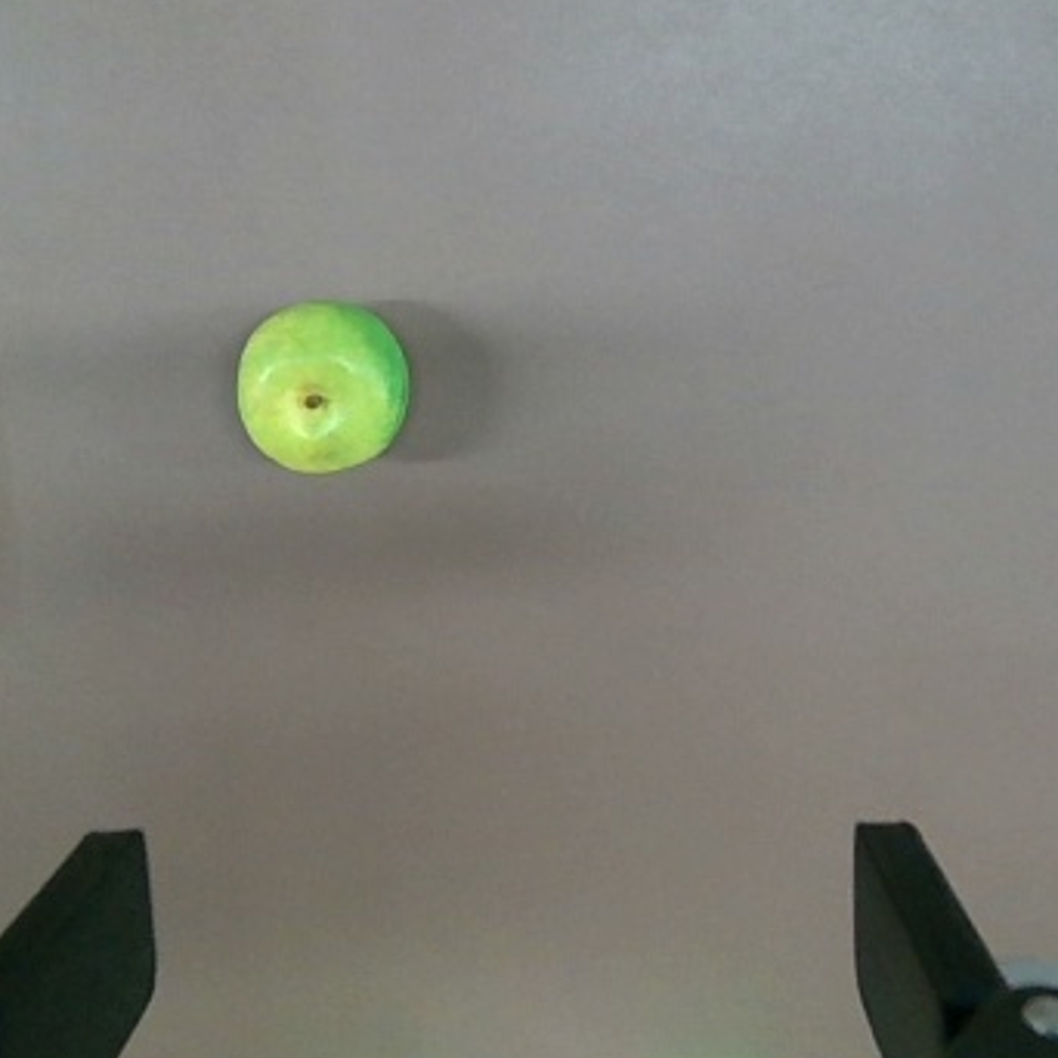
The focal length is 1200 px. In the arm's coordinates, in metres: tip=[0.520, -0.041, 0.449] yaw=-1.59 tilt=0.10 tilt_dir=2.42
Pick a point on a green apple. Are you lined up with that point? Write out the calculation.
Green apple: at (323, 375)
Going straight down, the gripper lands at: (610, 358)
Error right in the picture ~ -0.129 m
Error up in the picture ~ 0.002 m
Picture right, in the arm's axes = (cos(yaw), sin(yaw)) = (cos(-1.59), sin(-1.59)) = (-0.019, -1.000)
Picture up, in the arm's axes = (-sin(yaw), cos(yaw)) = (1.000, -0.019)
Move = error right * picture right + error up * picture up = -0.129 * (-0.019, -1.000) + 0.002 * (1.000, -0.019) = (0.004, 0.129) m
New position = tip + move = (0.520, -0.041) + (0.004, 0.129) = (0.524, 0.088) m
Length of the move = sqrt(0.004**2 + 0.129**2) = 0.129 m
Lined up (within 0.02 m)? 0.129 >= 0.02, so no
